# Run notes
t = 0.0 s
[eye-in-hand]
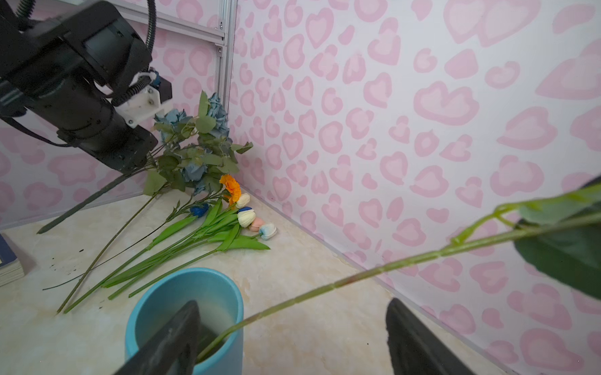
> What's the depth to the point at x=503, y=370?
42.0 centimeters.
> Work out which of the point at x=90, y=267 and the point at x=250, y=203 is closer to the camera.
The point at x=90, y=267.
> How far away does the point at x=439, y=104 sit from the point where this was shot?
42.2 centimeters.
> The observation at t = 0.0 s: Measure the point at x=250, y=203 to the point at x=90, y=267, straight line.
36.5 centimeters.
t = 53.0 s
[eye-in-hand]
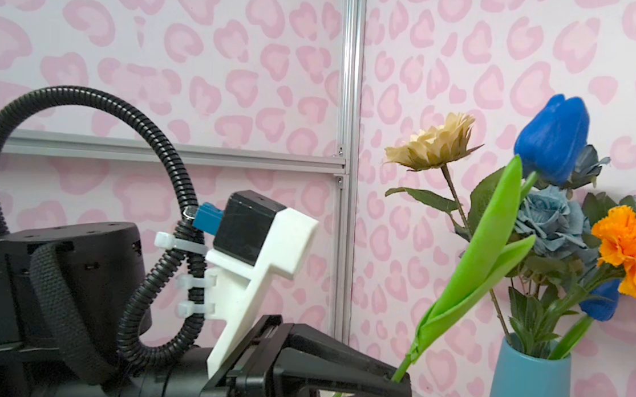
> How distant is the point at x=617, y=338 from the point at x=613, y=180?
19.1 centimeters.
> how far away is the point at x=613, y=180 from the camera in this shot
42.8 centimeters.
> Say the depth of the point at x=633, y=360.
39.0 centimeters.
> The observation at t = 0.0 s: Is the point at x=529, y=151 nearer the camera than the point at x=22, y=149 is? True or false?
True.
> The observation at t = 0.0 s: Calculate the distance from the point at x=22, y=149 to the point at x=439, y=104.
82.3 centimeters.
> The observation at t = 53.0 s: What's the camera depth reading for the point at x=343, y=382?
20.2 centimeters.
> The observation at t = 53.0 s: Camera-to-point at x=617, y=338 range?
40.8 centimeters.
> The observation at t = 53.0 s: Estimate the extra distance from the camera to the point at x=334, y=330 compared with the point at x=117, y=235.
65.5 centimeters.
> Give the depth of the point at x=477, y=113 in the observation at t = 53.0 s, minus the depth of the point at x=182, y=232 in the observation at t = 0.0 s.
10.3 centimeters.
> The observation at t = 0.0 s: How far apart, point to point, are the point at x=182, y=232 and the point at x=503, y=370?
66.5 centimeters.
